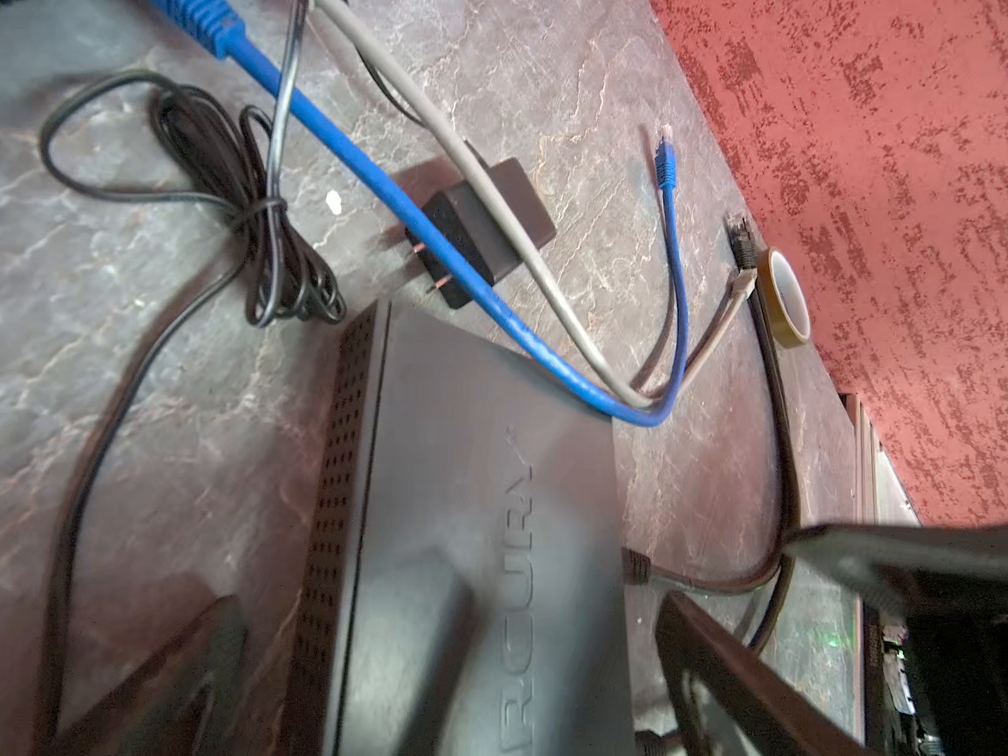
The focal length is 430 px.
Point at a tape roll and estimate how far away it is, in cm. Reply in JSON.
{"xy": [779, 281], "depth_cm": 38.7}
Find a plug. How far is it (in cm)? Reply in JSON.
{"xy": [456, 211], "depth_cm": 14.1}
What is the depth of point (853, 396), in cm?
52.8
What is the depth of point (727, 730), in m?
0.08
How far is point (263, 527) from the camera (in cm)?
10.7
